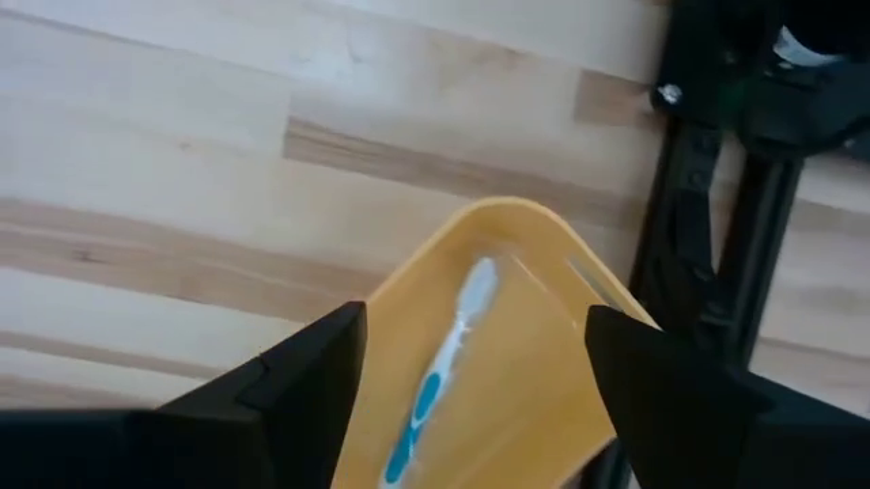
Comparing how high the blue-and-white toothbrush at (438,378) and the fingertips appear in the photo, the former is lower.
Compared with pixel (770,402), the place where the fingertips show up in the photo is higher.
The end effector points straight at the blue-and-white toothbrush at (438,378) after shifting 1 cm to the left and 11 cm down.
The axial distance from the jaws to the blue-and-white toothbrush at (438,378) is 13 cm.
